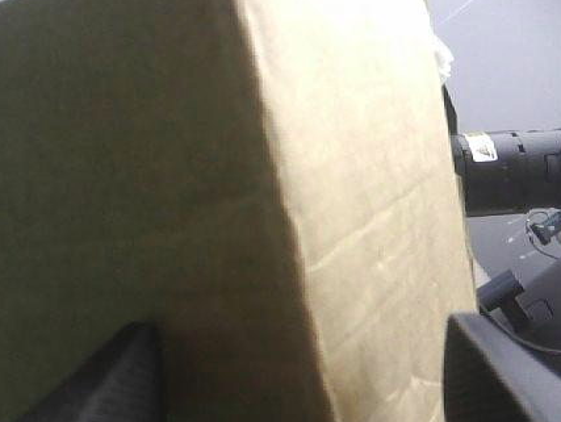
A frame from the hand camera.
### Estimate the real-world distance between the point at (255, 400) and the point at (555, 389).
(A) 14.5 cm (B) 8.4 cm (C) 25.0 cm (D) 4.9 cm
D

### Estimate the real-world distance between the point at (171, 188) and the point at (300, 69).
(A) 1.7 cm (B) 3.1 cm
B

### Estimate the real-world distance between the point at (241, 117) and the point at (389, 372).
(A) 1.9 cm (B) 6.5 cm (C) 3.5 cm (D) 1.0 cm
B

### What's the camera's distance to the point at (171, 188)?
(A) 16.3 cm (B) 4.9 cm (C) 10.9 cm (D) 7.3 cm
C

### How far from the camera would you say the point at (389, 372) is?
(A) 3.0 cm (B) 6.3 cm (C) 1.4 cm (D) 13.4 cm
D

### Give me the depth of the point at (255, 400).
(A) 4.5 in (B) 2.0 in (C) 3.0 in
A

